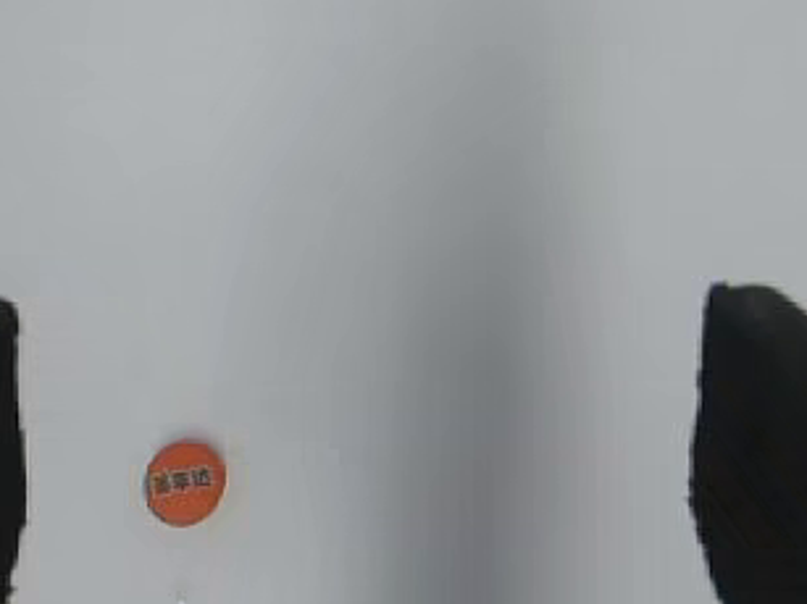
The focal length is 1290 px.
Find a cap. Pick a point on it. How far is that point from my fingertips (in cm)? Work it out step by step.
Where the fingertips would meet: pixel (369, 393), depth ≈ 12.1 cm
Cap: pixel (185, 481), depth ≈ 48.6 cm
Ahead = object depth - fingertip depth = 48.6 - 12.1 = 36.5 cm
Right of the fingertips ≈ -7.3 cm
Down from the fingertips ≈ 11.0 cm
Distance = √(ahead² + right² + down²) = √(36.5² + (-7.3)² + 11.0²) = 38.8 cm
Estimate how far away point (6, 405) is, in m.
0.11
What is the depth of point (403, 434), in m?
0.50
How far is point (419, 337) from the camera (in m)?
0.51
